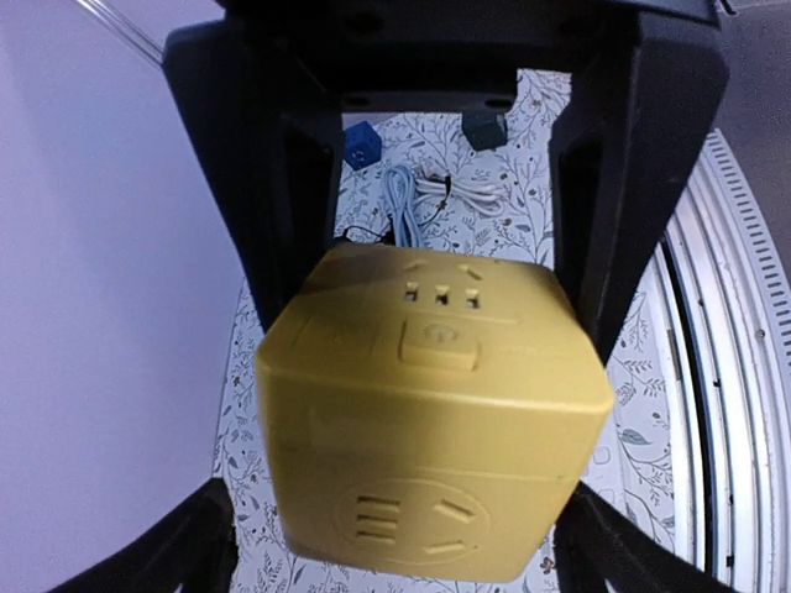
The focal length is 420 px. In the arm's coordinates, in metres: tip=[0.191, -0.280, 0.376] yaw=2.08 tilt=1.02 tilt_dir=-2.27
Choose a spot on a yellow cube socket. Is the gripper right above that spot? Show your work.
Yellow cube socket: pixel (435, 392)
Going straight down, the gripper lands at: (393, 508)
Error right in the image ≈ 0.029 m
Error up in the image ≈ 0.017 m
Image right, in the arm's axes = (cos(yaw), sin(yaw)) = (cos(2.08), sin(2.08)) = (-0.487, 0.873)
Image up, in the arm's axes = (-sin(yaw), cos(yaw)) = (-0.873, -0.487)
Move = error right · image right + error up · image up = 0.029 · (-0.487, 0.873) + 0.017 · (-0.873, -0.487) = (-0.029, 0.017) m
Goal = tip + move = (0.191, -0.280) + (-0.029, 0.017) = (0.162, -0.263) m
Distance to move = √((-0.029)² + 0.017²) = 0.034 m
Lined up (within 0.02 m)? 0.034 ≥ 0.02, so no
